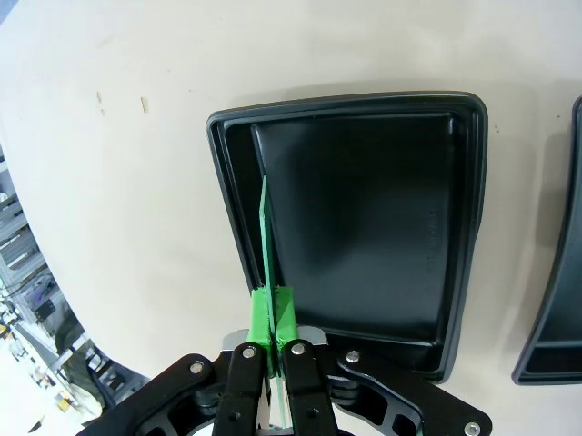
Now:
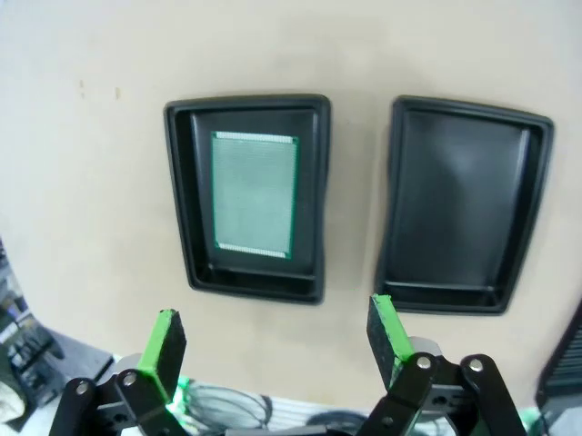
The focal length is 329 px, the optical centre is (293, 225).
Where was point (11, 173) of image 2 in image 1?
[46, 207]
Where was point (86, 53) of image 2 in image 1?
[98, 57]
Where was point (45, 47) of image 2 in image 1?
[52, 59]
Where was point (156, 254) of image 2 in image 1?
[226, 306]
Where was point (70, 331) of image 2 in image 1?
[137, 367]
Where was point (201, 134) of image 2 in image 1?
[270, 153]
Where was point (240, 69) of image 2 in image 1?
[320, 50]
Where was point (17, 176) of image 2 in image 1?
[53, 211]
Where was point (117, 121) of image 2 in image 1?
[151, 142]
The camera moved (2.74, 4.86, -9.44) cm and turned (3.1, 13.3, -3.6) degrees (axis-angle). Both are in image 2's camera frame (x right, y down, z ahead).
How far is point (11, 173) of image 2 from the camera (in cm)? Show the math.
Same point in image 1: (46, 207)
Lens distortion: too large to triangulate
Depth by eye ≈ 36.1 cm
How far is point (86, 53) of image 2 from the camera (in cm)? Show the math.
Same point in image 1: (98, 57)
Lens distortion: too large to triangulate
Depth by eye ≈ 26.9 cm
